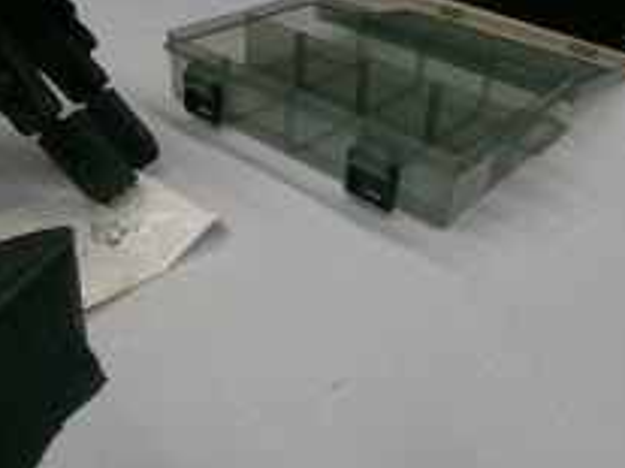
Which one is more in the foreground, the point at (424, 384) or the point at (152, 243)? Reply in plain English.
Weighing the point at (424, 384) against the point at (152, 243) for camera distance, the nearer is the point at (424, 384).
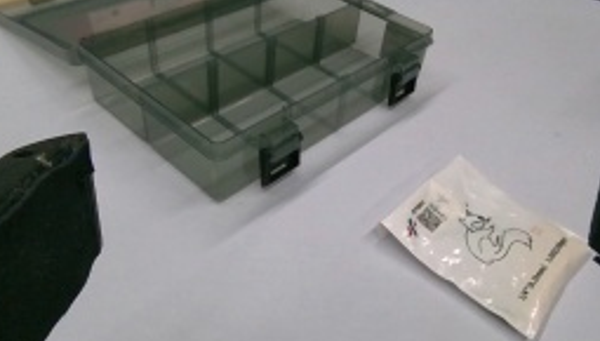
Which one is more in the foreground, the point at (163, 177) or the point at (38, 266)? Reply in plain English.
Weighing the point at (163, 177) against the point at (38, 266) for camera distance, the nearer is the point at (38, 266).
